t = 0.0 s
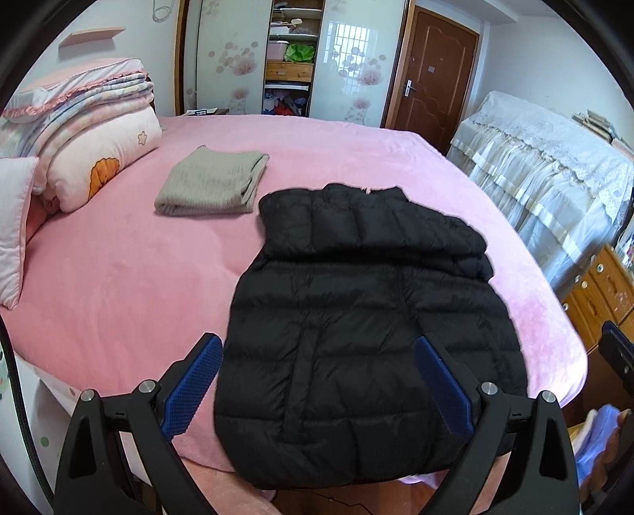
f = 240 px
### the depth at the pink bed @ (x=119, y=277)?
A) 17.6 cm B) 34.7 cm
B

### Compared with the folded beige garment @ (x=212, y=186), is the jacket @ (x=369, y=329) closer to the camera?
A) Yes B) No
A

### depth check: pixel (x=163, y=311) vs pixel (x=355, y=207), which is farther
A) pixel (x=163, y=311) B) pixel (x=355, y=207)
B

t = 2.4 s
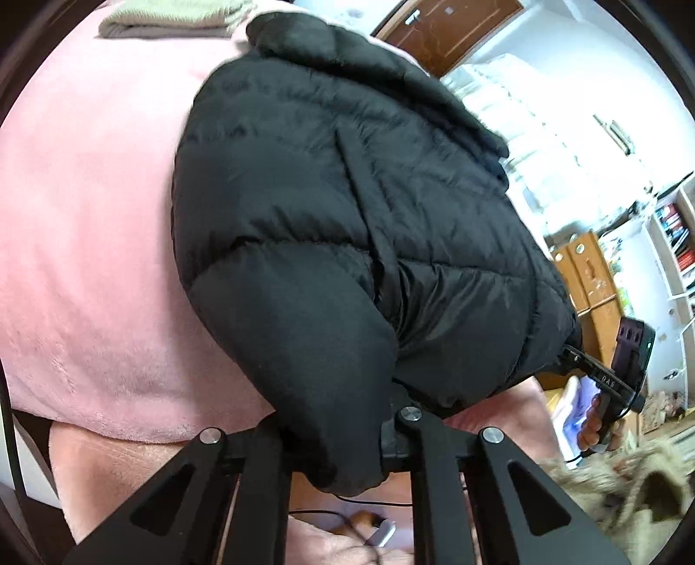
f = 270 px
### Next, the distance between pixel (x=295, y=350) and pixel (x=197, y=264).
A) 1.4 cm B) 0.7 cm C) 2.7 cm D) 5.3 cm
D

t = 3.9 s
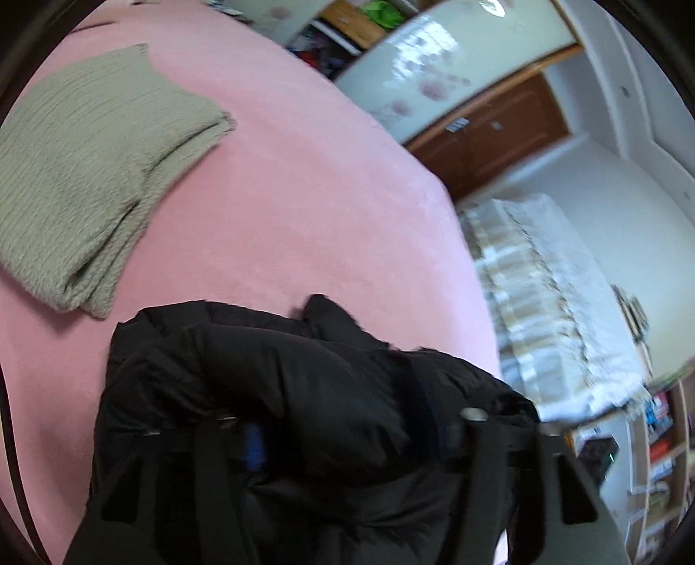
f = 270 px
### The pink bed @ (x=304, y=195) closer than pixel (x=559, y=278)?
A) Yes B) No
A

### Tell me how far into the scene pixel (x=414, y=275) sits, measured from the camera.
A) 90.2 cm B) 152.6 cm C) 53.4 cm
C

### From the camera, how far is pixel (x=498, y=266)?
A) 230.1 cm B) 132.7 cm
B

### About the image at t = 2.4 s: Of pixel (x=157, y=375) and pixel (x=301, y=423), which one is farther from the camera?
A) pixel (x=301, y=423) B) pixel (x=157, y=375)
B

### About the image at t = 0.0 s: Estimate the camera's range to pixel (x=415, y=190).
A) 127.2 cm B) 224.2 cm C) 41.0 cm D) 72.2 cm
D

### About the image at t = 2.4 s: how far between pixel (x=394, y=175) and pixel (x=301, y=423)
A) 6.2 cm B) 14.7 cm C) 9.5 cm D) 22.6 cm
B

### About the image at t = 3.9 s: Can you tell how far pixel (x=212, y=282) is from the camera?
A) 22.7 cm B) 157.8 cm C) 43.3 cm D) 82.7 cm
A

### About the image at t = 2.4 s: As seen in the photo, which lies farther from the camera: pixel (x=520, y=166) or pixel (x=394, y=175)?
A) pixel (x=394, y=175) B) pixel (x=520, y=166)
B

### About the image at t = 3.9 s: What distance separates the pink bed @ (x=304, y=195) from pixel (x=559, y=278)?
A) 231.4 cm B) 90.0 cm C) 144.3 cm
C

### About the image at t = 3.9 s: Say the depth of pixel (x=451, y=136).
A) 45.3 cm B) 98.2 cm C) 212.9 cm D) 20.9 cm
C

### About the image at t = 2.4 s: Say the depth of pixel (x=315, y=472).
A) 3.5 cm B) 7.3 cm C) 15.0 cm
B

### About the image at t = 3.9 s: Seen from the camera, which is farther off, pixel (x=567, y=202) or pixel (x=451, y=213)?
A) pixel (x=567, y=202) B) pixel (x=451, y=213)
A

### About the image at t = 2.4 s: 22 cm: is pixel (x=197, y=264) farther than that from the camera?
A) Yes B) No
B

